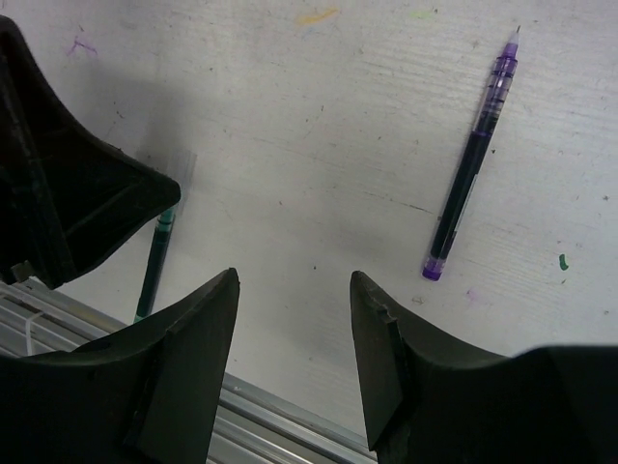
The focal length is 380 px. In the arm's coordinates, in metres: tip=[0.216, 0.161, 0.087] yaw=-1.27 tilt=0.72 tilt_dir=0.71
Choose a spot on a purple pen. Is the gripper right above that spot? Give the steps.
Purple pen: pixel (500, 79)
Where the gripper would land: (342, 237)
Offset right in the image ~ 0.073 m
Offset up in the image ~ 0.081 m
Image right, in the arm's axes = (cos(yaw), sin(yaw)) = (cos(-1.27), sin(-1.27)) = (0.296, -0.955)
Image up, in the arm's axes = (-sin(yaw), cos(yaw)) = (0.955, 0.296)
Move = offset right * image right + offset up * image up = 0.073 * (0.296, -0.955) + 0.081 * (0.955, 0.296) = (0.099, -0.046) m
New position = tip + move = (0.216, 0.161) + (0.099, -0.046) = (0.315, 0.115) m
Length of the move = sqrt(0.099**2 + (-0.046)**2) = 0.109 m
Lined up (within 0.02 m)? 0.109 >= 0.02, so no
